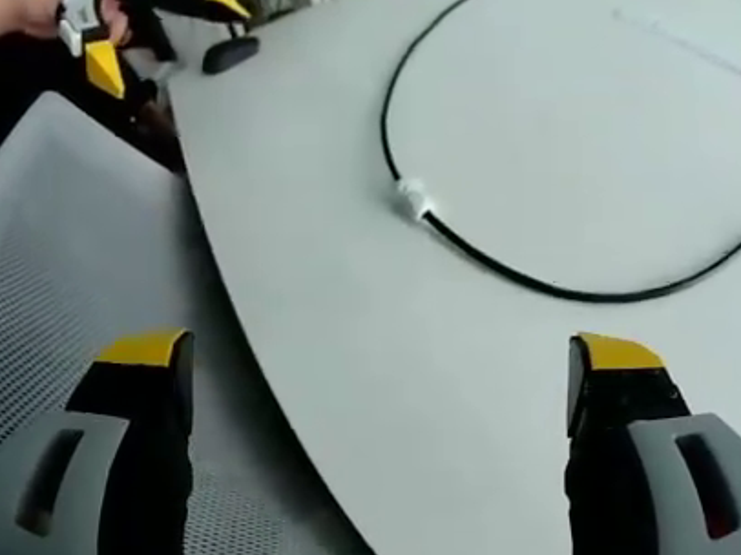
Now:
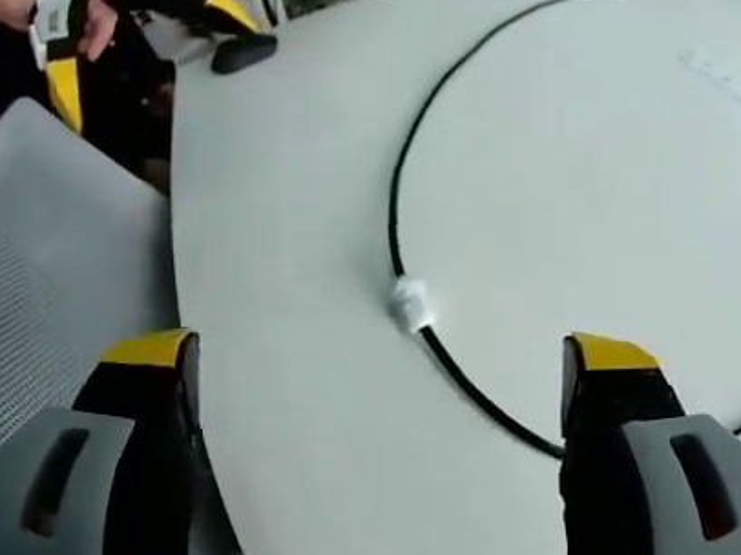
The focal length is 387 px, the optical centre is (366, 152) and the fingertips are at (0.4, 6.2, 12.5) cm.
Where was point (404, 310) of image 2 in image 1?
[408, 204]
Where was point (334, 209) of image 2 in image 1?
[335, 151]
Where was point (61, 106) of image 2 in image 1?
[103, 80]
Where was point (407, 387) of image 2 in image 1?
[422, 261]
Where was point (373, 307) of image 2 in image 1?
[380, 210]
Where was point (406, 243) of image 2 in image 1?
[399, 163]
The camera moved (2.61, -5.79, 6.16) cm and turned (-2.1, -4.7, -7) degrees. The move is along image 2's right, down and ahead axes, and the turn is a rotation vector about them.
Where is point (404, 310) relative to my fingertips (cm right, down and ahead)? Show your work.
Match in image 1: (408, 204)
Lens distortion: too large to triangulate
Estimated depth ≈ 19.6 cm
Right of the camera ≈ 2.1 cm
Down from the camera ≈ 8.5 cm
From the fingertips = (right, down, depth) - fingertips = (2.1, 8.5, 19.6) - (0.4, 6.2, 12.5) = (1.7, 2.3, 7.1) cm
Between the fingers? no
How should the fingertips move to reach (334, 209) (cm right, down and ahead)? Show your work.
Match in image 1: (335, 151)
Lens distortion: small
Corrected for the turn = (335, 151) rotated by (2.1, 4.7, 7) degrees = (368, 135)
Parallax in y = 135 - 209 = -74 px
Pixels from centre = 135 - 152 = -17 px
Depth = (focal length · move down - pixels from centre · move ahead) / parallax = (387 · (-5.79) - (-17) · 6.16) / (-74) = (-2240.73 - (-104.72)) / (-74) = -2136.01 / (-74) = 28.9 cm
Right of the camera = (x - centre x) · depth / focal length = (334 - 366) · 28.9 / 387 = -2.4 cm
Down from the camera = (y - centre y) · depth / focal length = (209 - 152) · 28.9 / 387 = 4.3 cm
From the fingertips = (right, down, depth) - fingertips = (-2.4, 4.3, 28.9) - (0.4, 6.2, 12.5) = (-2.8, -1.9, 16.4) cm
Between the fingers? no
